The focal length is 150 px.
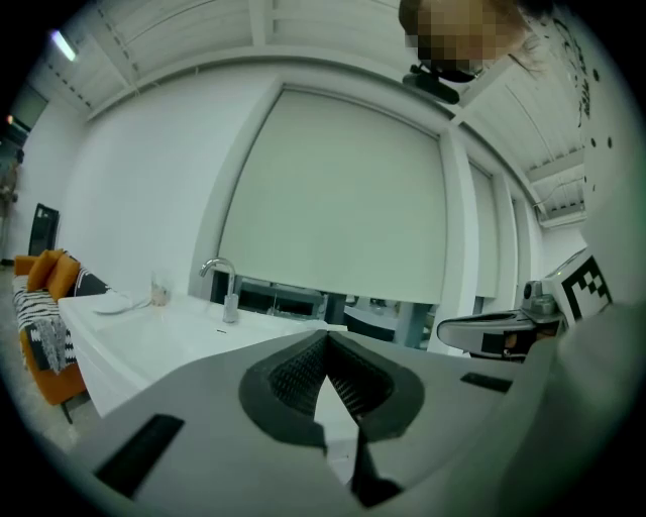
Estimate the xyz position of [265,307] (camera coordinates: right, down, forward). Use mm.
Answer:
(-546, 467, 1301)

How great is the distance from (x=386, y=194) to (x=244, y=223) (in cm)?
90.0

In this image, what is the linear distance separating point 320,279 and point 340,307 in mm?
228

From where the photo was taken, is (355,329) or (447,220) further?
(355,329)

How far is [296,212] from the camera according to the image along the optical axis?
0.836 m

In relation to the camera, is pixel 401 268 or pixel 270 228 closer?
pixel 270 228

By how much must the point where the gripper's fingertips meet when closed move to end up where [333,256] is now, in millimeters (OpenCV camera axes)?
(37, -51, 745)

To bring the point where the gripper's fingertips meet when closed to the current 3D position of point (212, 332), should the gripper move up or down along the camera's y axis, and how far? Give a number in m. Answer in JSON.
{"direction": "down", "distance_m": 0.229}

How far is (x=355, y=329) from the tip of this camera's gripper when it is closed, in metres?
1.505

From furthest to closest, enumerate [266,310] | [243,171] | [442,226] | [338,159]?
[266,310] > [442,226] > [338,159] > [243,171]

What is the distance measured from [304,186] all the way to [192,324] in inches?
34.75

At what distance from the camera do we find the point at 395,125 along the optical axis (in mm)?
1010

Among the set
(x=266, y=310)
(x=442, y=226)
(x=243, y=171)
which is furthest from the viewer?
(x=266, y=310)

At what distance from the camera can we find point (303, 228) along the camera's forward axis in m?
0.837

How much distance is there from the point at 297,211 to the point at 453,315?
124.1 cm

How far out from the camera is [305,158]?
2.833ft

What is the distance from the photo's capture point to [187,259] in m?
0.569

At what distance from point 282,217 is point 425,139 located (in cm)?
148.4

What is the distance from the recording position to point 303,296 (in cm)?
136.7

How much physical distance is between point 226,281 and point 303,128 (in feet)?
3.866

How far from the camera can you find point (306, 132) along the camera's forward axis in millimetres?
877

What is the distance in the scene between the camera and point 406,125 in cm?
103.4

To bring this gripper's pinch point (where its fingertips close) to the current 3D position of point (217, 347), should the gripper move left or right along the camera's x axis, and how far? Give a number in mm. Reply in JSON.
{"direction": "left", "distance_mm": 366}

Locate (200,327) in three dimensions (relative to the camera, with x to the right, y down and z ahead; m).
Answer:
(-0.474, 0.270, 0.449)

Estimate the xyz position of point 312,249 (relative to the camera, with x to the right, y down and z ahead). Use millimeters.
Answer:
(-73, -37, 838)

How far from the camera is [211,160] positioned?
1.998ft

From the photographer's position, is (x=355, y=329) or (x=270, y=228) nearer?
(x=270, y=228)
